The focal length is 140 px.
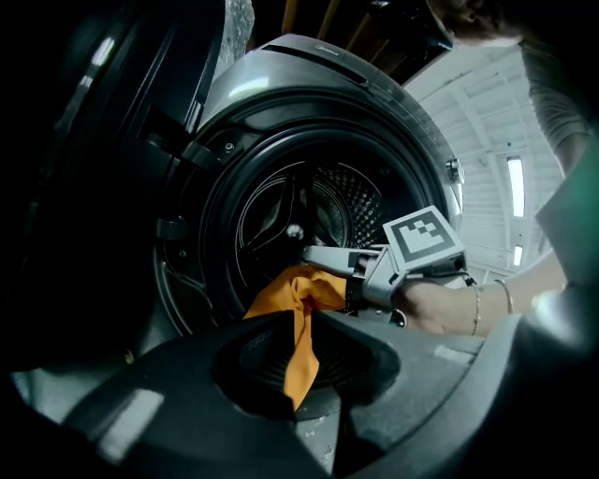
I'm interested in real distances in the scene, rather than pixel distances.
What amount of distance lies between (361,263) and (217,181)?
191 millimetres

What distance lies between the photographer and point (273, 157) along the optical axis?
0.15m

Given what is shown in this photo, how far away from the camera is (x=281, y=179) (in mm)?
565

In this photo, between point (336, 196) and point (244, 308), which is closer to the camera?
point (244, 308)

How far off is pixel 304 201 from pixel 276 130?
469mm

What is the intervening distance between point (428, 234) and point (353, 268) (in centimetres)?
9.1

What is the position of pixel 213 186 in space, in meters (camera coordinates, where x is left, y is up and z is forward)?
(0.100, 0.063, 0.142)

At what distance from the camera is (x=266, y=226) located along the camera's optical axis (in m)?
0.58

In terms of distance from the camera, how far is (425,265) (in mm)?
107

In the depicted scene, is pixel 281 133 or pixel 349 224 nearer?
pixel 281 133

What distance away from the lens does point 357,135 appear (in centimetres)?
16.1

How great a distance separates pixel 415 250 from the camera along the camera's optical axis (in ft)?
0.39

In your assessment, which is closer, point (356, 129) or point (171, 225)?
point (171, 225)

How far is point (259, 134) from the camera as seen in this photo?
0.459ft

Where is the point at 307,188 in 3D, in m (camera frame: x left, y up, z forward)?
(-0.030, 0.230, 0.592)

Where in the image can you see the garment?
(299, 313)

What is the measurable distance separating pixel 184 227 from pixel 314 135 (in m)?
0.19

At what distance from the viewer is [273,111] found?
135mm
